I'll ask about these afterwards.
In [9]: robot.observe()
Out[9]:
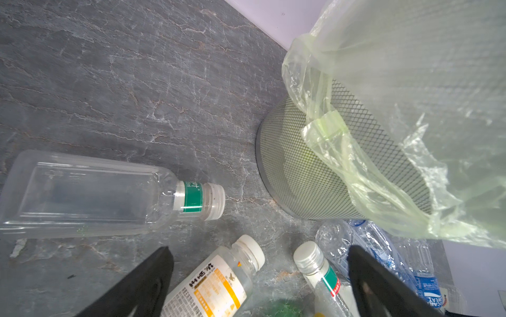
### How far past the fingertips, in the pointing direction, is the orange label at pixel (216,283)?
1.6 inches

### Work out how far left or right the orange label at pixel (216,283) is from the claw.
left 1.4 inches

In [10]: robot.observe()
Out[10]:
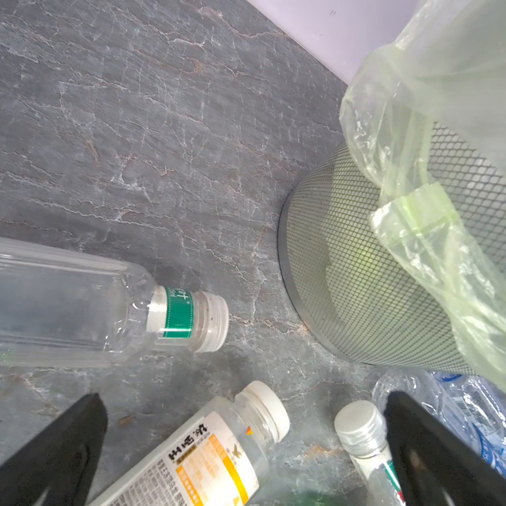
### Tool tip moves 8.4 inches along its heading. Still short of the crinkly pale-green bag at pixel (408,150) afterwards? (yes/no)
no

